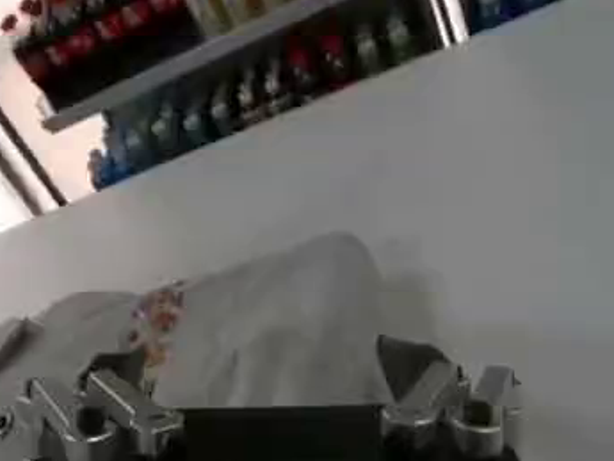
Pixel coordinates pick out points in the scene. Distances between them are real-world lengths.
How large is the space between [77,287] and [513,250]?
328 millimetres

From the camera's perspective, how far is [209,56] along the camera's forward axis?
126.8 cm

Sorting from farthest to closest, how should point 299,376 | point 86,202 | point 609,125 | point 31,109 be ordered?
1. point 31,109
2. point 86,202
3. point 609,125
4. point 299,376

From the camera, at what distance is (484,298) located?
28.0 cm

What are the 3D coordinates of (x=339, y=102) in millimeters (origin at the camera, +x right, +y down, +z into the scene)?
(27, -114, 532)

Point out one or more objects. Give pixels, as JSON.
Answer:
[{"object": "shirt", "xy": [244, 312]}]

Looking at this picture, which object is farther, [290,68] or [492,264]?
[290,68]

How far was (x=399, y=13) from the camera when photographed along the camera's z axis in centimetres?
134.1

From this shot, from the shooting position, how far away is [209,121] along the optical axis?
1399 mm

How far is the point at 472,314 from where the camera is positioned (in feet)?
0.902

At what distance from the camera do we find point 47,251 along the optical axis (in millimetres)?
545

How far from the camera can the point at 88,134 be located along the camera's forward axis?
2.094 m

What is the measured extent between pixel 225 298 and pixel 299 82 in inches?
40.59

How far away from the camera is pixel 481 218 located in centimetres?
32.6

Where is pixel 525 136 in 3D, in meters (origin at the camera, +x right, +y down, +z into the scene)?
(0.132, -0.057, 0.371)

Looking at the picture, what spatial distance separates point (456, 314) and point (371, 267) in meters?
0.054

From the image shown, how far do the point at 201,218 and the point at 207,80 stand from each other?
1.121 metres

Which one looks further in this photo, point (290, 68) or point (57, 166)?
point (57, 166)
